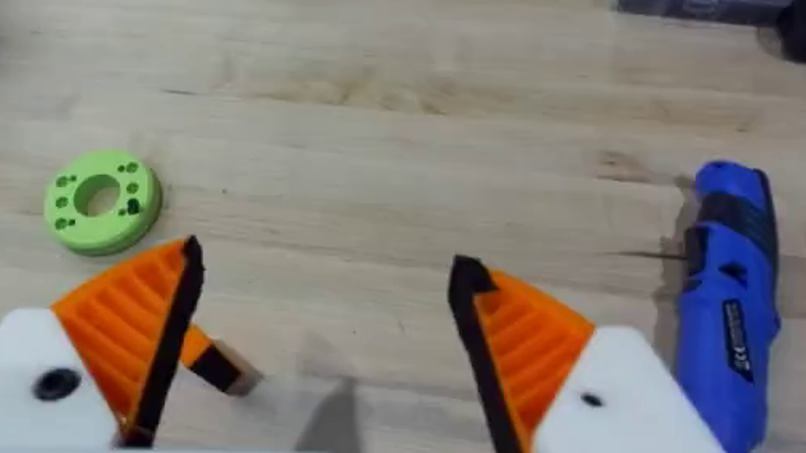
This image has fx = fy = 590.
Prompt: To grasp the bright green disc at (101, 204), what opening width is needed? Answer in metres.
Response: 0.089

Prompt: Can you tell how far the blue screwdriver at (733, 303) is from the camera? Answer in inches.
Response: 13.9

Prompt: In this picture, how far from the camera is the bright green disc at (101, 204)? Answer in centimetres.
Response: 47.7

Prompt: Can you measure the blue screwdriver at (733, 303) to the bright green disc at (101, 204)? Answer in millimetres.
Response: 449

